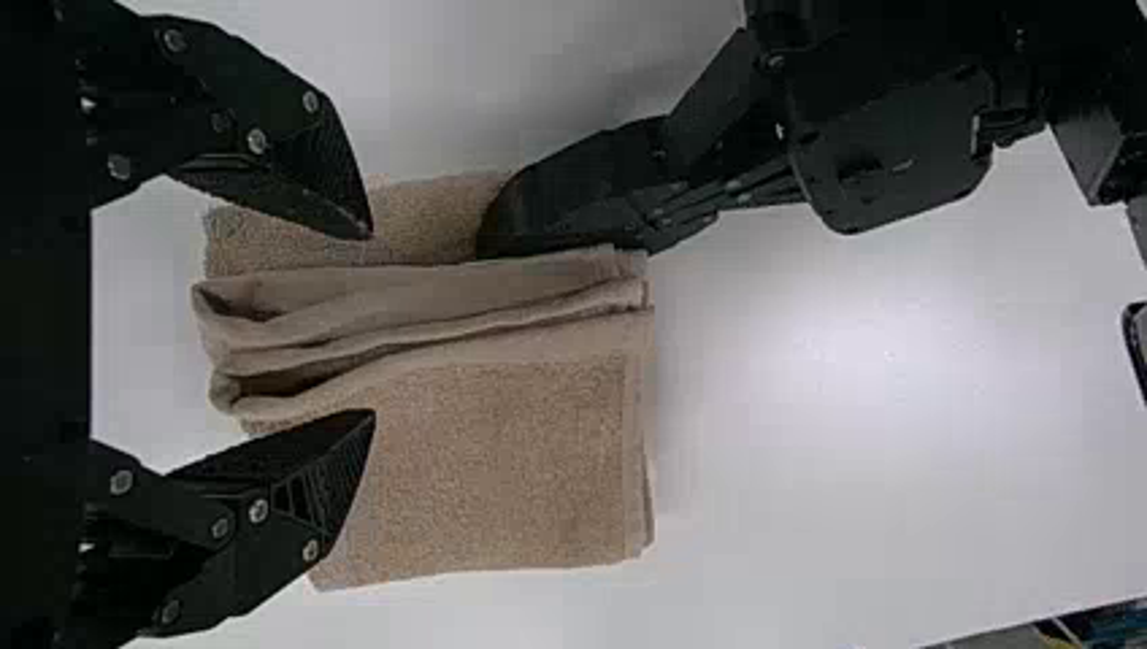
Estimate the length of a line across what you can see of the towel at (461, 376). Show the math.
Real size ≈ 17.4 cm
Endpoints: (213, 400), (644, 360)
Apparent size = √((644 - 213)² + (400 - 360)²) = 433 px
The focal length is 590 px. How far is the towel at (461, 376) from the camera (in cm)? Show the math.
Depth = focal length × real size / apparent size = 590 × 17.4 / 433 = 23.7 cm
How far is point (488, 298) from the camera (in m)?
0.23
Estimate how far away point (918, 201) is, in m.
0.18
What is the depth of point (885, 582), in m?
0.43
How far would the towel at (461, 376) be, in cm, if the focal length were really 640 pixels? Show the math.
Depth = focal length × real size / apparent size = 640 × 17.4 / 433 = 25.7 cm
